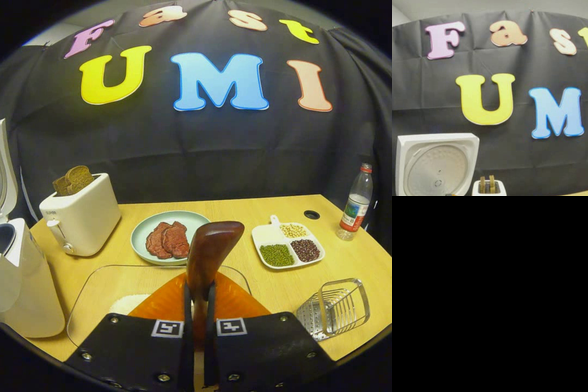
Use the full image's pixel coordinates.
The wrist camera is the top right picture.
Q1. Give the depth of the spot at <401, 8> relative to the camera. No need to be exact. Say it as you would aloud.
A1. two thousand five hundred thirty-three millimetres

Q2. I'd like the distance from the camera to the spot at <420, 149>. No need to be exact. Say it as you would aloud.
A2. three hundred ninety-four millimetres

Q3. In this photo, does the spot at <533, 131> lie less than 510 millimetres from the point the shot was taken from? (yes/no)
A3. no

Q4. How far off is the spot at <448, 87> from whoever took this picture? No need to be exact. Say it as you would aloud.
A4. one thousand sixty-six millimetres

Q5. i need the depth for the spot at <524, 26>
No need to be exact. Say it as you would aloud.
A5. one thousand two hundred eight millimetres

Q6. Let me know the depth of the spot at <443, 67>. No need to be exact. Say it as you would aloud.
A6. one thousand one hundred twelve millimetres

Q7. is the camera less than 400 millimetres away from the spot at <498, 127>
(yes/no)
A7. no

